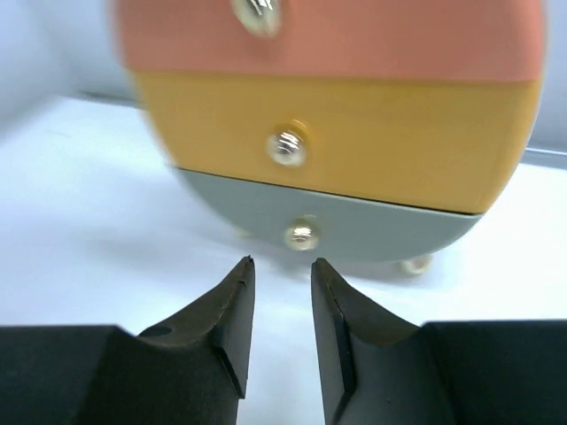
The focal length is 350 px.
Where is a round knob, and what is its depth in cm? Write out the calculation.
Pixel: (286, 146)
Edges: (267, 148), (305, 148)
Size in pixels = 305 - 267 = 38 px
Physical size ≈ 2.2 cm
Depth = focal length * physical size / size in pixels = 350 * 2.2 / 38 = 20.3 cm
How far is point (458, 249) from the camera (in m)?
0.291
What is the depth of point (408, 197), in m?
0.197
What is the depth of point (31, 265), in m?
0.354
